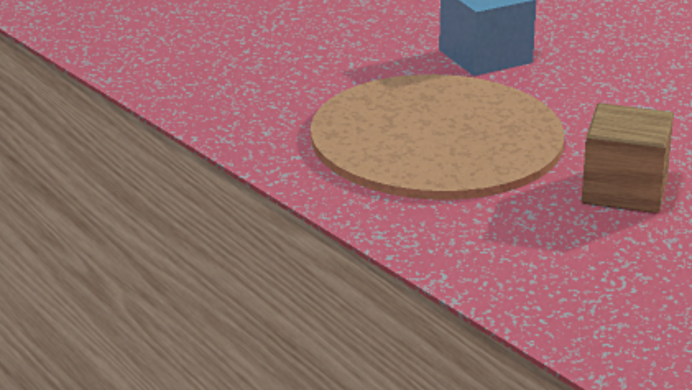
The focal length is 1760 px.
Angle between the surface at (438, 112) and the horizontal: 0 degrees
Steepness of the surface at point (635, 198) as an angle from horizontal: 90 degrees
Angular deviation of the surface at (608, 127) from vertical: 90 degrees
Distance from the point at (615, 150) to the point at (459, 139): 8 cm
